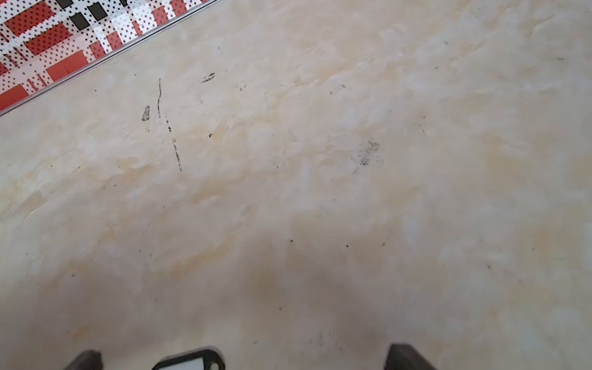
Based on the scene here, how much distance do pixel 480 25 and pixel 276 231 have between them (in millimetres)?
221

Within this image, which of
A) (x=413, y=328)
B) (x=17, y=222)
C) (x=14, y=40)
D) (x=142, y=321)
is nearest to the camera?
(x=413, y=328)

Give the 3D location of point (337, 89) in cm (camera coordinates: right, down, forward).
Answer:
(3.3, -7.5, 29.7)

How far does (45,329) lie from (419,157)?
0.294 meters

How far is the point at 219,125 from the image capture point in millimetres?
311

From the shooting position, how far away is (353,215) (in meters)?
0.233

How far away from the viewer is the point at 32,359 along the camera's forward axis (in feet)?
0.746

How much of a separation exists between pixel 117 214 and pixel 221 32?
0.758 ft

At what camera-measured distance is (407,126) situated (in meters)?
0.261

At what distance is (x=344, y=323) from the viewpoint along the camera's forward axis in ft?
0.652

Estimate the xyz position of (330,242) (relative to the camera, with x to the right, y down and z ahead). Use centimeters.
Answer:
(2.0, 3.4, 22.6)

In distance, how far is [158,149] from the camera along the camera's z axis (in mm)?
315

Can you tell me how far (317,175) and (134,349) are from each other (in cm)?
16.6

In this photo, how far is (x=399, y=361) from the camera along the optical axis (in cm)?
9.4

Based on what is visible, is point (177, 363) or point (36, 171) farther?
point (36, 171)

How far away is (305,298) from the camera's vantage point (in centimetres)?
21.1

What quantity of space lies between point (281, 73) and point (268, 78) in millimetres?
12

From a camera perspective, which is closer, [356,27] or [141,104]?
[356,27]

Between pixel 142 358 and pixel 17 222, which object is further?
pixel 17 222

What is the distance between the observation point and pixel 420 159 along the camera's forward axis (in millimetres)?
243

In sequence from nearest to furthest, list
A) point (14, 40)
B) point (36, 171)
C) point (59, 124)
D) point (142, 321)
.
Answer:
point (142, 321)
point (36, 171)
point (59, 124)
point (14, 40)

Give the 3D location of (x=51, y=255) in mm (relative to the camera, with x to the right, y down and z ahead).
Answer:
(-215, 58, 277)

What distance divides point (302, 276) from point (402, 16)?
238mm
